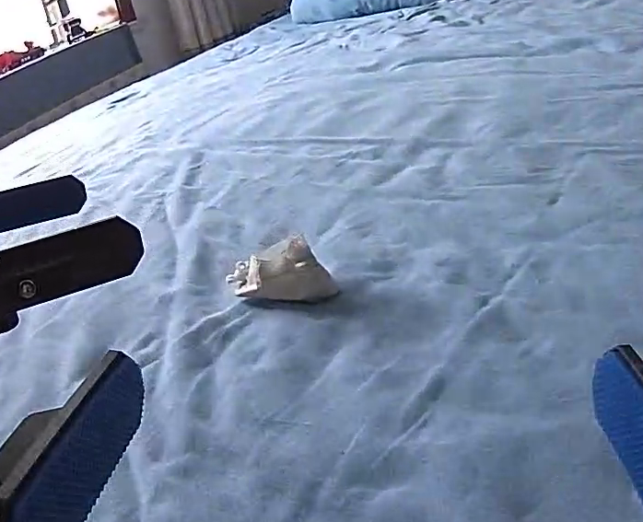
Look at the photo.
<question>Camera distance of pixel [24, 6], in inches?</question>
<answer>93.4 inches.</answer>
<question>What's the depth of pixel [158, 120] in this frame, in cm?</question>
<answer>107.2 centimetres.</answer>
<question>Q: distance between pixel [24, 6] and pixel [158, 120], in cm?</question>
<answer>201.6 centimetres.</answer>
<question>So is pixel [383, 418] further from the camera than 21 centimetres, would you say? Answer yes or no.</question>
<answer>Yes.</answer>
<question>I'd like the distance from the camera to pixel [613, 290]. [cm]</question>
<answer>31.2 centimetres.</answer>
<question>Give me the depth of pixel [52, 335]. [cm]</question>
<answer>45.8 centimetres.</answer>
